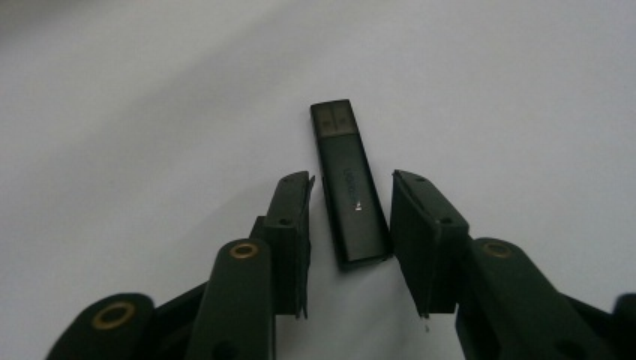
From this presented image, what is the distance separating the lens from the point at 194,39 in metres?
0.145

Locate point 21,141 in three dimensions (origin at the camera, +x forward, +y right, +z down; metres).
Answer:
(0.124, -0.114, -0.015)

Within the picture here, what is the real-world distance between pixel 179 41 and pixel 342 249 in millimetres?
117

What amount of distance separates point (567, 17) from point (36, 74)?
0.240 meters

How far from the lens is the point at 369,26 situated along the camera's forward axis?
149mm

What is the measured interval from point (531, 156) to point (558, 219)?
0.083 ft

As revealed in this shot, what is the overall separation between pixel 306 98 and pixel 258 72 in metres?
0.024

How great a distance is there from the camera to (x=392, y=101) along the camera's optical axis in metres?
0.134

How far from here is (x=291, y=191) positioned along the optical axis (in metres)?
0.086

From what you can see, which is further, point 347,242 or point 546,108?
point 546,108

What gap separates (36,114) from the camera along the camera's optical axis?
12.9 centimetres

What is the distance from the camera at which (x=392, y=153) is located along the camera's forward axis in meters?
0.125

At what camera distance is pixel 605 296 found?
4.16 inches

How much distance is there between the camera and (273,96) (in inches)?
5.27

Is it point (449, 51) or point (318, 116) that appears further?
point (449, 51)

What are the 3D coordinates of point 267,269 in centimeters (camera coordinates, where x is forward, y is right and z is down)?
(6.1, -1.0, 1.7)

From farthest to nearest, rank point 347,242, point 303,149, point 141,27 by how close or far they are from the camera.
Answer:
point 141,27 → point 303,149 → point 347,242

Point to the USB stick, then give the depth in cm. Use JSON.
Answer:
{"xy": [348, 183], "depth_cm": 11.2}
